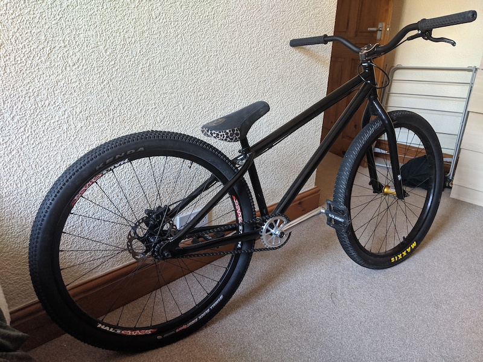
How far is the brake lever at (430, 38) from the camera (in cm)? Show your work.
Edges: (406, 38), (456, 43)
Actual size ≈ 15.3 cm
Size in the image = √((456 − 406)² + (43 − 38)²) = 50 px
Focal length ≈ 380 px
Depth = focal length × actual size ÷ size in the image = 380 × 15.3 ÷ 50 = 116.3 cm
